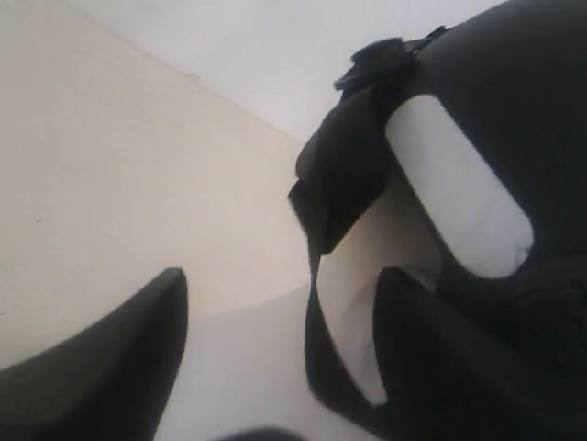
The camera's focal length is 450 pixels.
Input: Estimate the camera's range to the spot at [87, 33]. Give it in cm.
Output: 50.9
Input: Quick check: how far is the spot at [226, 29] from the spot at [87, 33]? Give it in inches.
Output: 6.3
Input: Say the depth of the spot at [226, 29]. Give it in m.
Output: 0.570
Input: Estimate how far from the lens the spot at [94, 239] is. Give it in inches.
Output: 15.1
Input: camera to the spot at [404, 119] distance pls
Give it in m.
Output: 0.138
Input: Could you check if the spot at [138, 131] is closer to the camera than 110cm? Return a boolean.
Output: True
